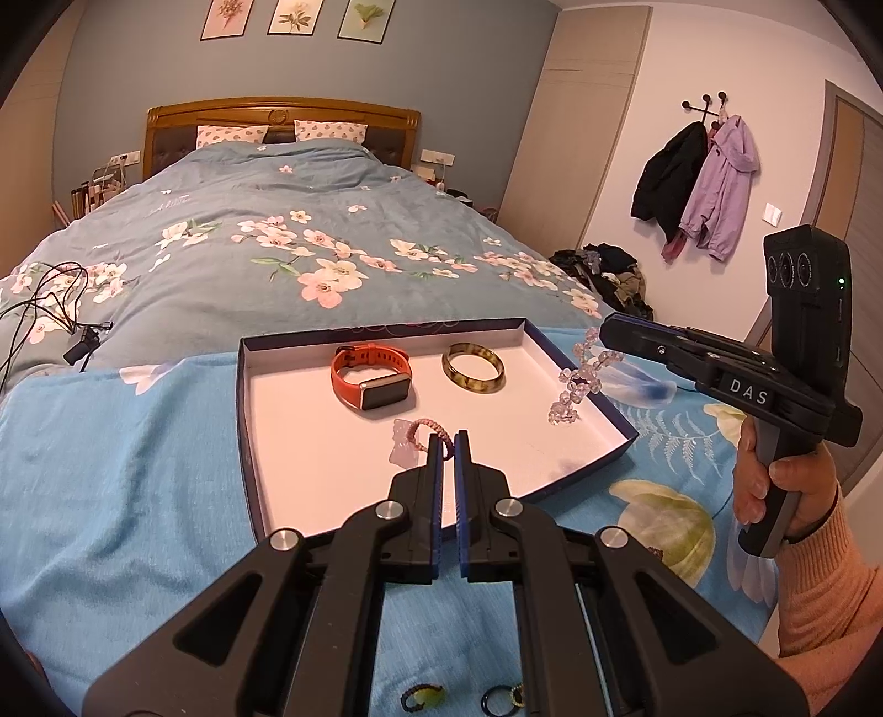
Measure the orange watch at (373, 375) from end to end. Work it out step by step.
Physical size ~ 6.2 cm
Edge pixels: (331, 380), (411, 372)
Apparent size = sqrt((411 - 331)**2 + (380 - 372)**2) = 80 px
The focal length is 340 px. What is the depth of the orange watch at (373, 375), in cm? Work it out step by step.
Distance = focal length * physical size / apparent size = 340 * 6.2 / 80 = 26.4 cm
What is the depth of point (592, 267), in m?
1.591
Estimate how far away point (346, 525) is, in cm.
7.2
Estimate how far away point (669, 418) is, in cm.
34.7
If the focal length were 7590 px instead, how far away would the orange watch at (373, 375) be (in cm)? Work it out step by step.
Distance = focal length * physical size / apparent size = 7590 * 6.2 / 80 = 588.2 cm
